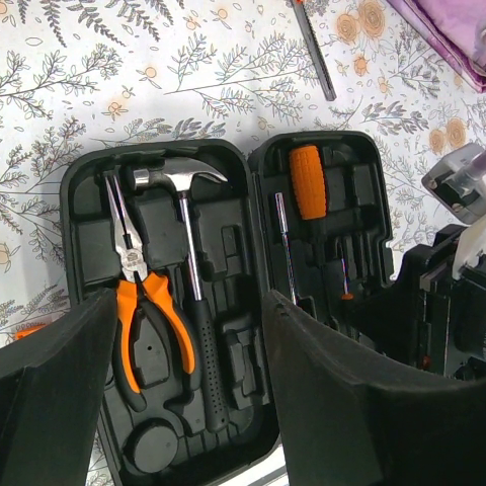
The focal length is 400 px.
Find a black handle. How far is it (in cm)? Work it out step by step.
Pixel: (217, 414)
Edges: (201, 300), (218, 430)
Size in pixels = sqrt((218 - 201)^2 + (430 - 300)^2) = 131 px
Real size: about 10.4 cm
Distance from the camera = focal length * real size / size in pixels = 400 * 10.4 / 131 = 31.8 cm
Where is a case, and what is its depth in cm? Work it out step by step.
Pixel: (241, 252)
Edges: (218, 140), (248, 467)
Size in pixels = sqrt((248 - 218)^2 + (467 - 140)^2) = 328 px
Real size: about 25.2 cm
Distance from the camera = focal length * real size / size in pixels = 400 * 25.2 / 328 = 30.7 cm
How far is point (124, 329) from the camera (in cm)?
26.4
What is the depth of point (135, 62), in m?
0.292
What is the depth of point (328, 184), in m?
0.348
